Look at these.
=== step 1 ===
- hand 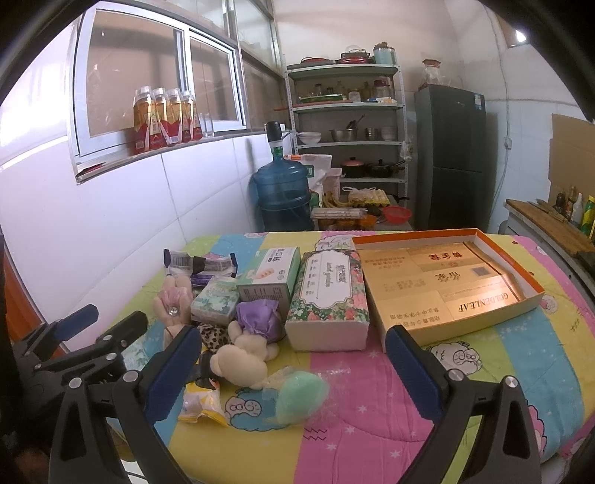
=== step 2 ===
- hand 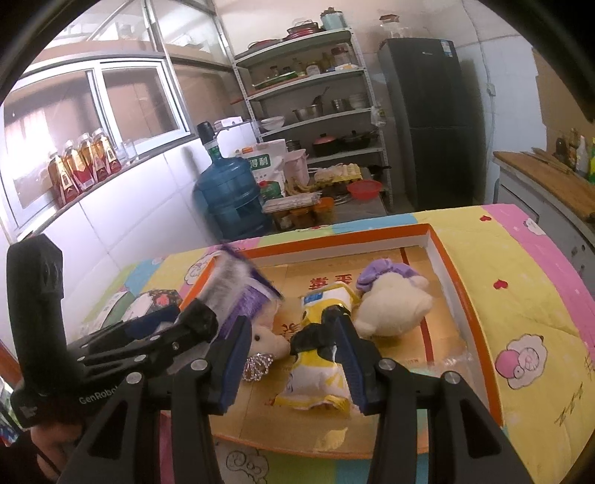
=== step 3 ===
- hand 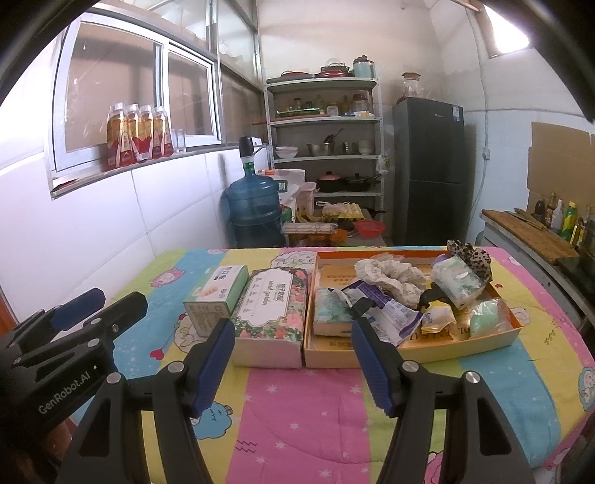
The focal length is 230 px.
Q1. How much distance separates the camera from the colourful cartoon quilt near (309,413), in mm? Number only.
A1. 189

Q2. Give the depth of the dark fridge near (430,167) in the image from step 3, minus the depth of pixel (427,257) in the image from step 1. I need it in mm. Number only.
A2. 1184

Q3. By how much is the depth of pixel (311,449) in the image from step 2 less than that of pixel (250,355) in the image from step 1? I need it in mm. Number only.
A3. 97

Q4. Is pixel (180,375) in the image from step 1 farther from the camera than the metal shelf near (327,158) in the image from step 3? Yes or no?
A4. no

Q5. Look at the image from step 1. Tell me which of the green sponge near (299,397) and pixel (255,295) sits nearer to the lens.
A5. green sponge near (299,397)

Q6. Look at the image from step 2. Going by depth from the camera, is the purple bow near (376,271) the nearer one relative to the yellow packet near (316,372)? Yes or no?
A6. no

